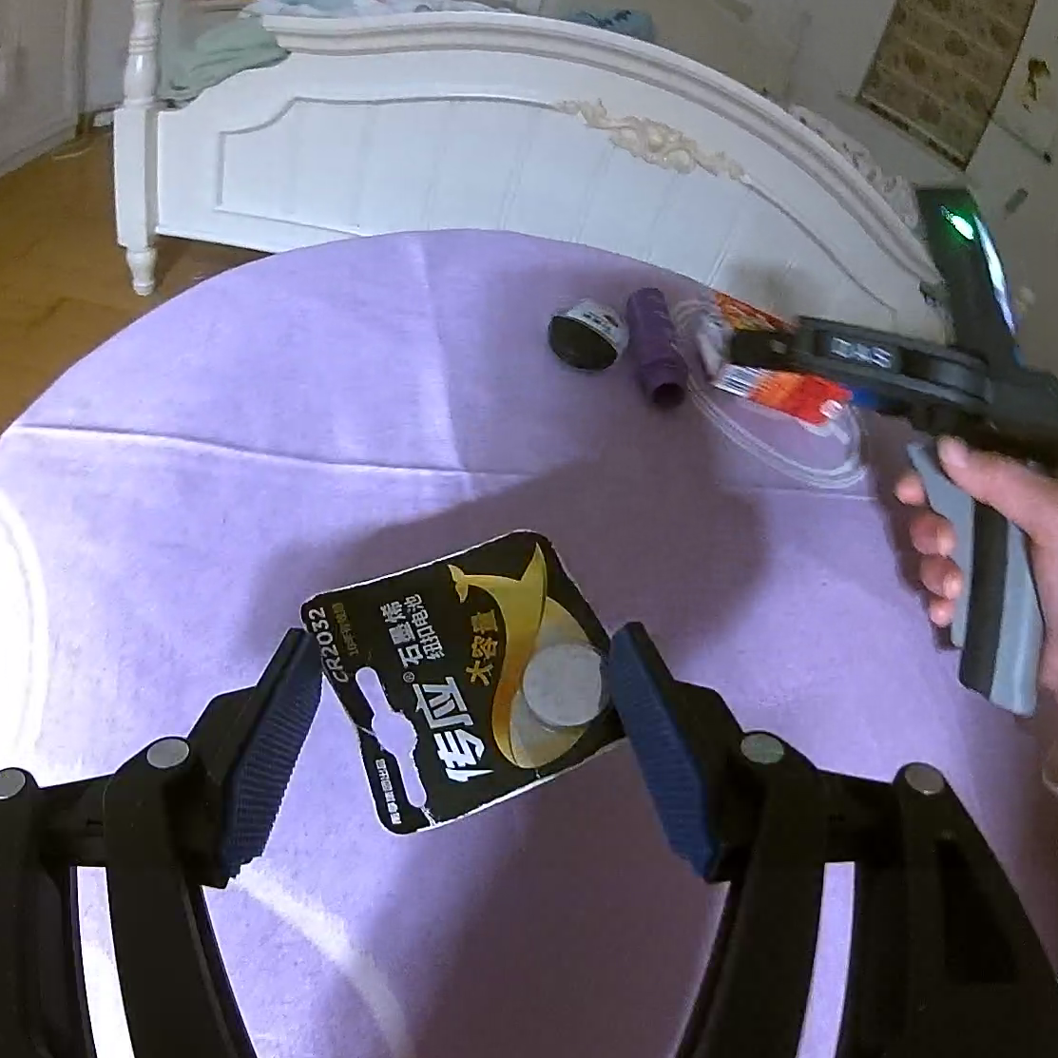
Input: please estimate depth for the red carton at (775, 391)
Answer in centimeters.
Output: Around 29.5 centimeters.
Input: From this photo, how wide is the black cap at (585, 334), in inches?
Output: Around 1.5 inches.
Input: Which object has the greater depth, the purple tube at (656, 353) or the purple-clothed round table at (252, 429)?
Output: The purple tube.
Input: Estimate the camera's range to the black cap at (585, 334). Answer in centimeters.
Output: Around 27.9 centimeters.
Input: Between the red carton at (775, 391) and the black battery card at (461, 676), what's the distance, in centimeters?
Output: Around 26.3 centimeters.
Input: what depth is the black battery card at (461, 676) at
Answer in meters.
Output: Around 0.126 meters.
